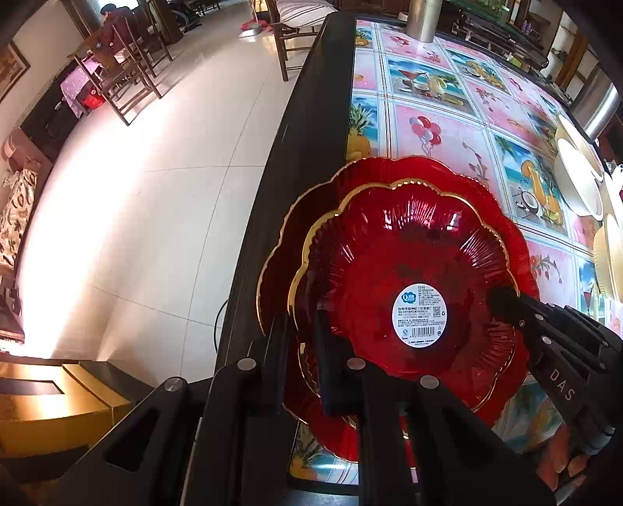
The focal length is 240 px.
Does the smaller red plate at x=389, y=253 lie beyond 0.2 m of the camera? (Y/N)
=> N
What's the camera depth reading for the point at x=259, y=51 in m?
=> 1.629 m, roughly.
